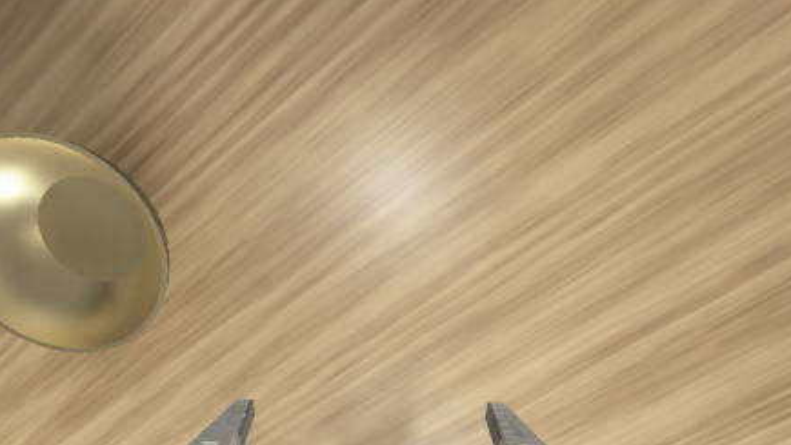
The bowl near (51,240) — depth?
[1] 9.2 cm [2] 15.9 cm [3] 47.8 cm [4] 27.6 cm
[4] 27.6 cm

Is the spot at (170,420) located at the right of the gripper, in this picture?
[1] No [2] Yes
[1] No

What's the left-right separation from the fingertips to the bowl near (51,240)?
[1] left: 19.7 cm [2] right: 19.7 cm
[1] left: 19.7 cm

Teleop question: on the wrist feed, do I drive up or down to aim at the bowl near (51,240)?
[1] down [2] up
[2] up

